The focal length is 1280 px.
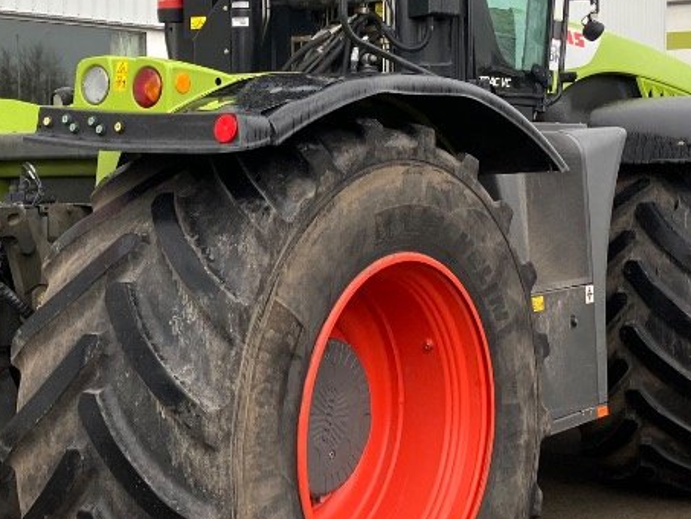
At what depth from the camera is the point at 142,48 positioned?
9.93 metres

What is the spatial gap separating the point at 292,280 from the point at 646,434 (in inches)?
105

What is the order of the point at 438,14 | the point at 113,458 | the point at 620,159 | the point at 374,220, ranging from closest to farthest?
the point at 113,458 → the point at 374,220 → the point at 438,14 → the point at 620,159

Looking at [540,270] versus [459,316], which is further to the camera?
[540,270]

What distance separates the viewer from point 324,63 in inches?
154

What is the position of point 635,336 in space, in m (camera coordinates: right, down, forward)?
(1.12, 0.30, 5.03)

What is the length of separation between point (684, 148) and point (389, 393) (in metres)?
1.98

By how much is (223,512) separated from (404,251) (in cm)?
90

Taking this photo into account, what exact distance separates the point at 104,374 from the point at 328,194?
686 millimetres

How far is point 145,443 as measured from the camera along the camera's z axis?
2714 millimetres

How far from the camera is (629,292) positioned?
5.08m

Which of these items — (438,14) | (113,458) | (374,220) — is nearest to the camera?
(113,458)

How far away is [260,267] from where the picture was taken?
2.84 m

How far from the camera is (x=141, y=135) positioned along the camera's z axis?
2.81 m

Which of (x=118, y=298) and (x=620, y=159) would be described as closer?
(x=118, y=298)

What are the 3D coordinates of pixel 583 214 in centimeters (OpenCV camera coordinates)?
(85, -16, 460)

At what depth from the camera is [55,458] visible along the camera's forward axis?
8.95 ft

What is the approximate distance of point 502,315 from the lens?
12.0 ft

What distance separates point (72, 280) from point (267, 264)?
1.42 feet

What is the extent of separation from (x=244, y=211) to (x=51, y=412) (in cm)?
61

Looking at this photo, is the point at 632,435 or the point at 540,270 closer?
the point at 540,270

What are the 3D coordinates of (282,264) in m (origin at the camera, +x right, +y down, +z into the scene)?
(-0.14, 0.01, 2.90)

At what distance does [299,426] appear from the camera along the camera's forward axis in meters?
2.99
